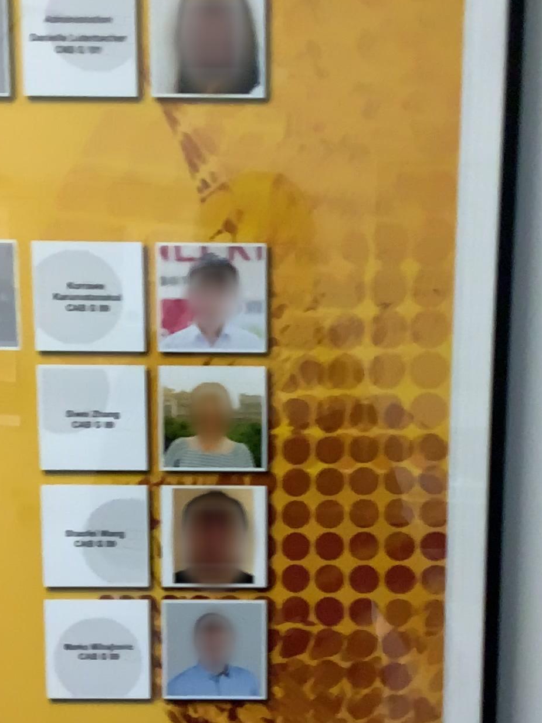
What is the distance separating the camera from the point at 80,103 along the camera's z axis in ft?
2.09

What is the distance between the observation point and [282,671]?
68cm

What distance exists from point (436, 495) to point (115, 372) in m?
0.24

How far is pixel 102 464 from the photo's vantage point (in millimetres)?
664

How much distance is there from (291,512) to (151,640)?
14 cm

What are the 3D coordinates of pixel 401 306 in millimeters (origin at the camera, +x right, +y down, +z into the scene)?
(90, -38, 643)

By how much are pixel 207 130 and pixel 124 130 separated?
6cm

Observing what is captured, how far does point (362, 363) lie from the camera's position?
654 mm

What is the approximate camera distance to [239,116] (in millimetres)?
633

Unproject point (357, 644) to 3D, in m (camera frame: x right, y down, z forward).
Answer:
(0.06, 0.21, 0.67)

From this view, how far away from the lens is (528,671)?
0.69 metres

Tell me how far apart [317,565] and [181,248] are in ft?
0.80

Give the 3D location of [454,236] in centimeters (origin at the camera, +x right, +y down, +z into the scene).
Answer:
(12, -9, 63)

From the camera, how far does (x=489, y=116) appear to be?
627mm

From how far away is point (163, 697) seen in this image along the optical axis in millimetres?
680

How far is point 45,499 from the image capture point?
670 millimetres

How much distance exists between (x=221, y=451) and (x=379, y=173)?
0.22 metres
